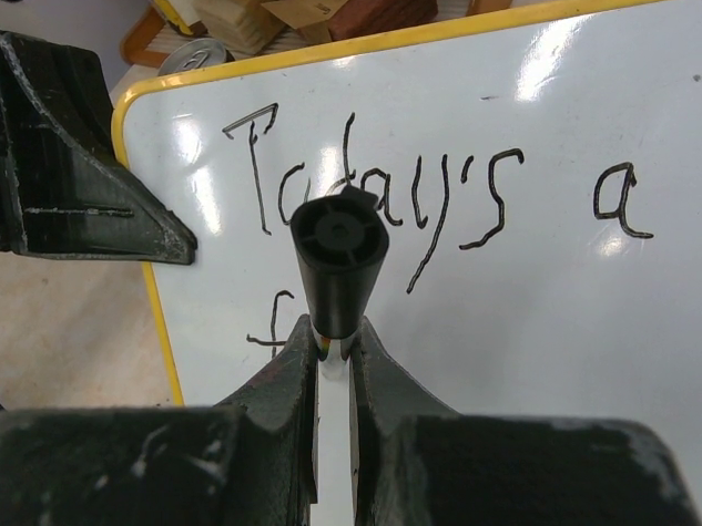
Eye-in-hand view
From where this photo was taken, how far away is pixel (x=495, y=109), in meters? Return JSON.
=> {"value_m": 0.158}
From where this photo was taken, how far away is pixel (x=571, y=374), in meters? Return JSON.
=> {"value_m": 0.174}
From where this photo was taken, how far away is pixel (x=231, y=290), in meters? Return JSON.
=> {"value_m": 0.215}
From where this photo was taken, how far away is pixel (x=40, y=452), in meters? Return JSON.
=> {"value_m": 0.035}
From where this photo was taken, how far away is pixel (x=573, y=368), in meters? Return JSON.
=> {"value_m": 0.174}
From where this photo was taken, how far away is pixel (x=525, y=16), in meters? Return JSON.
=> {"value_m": 0.148}
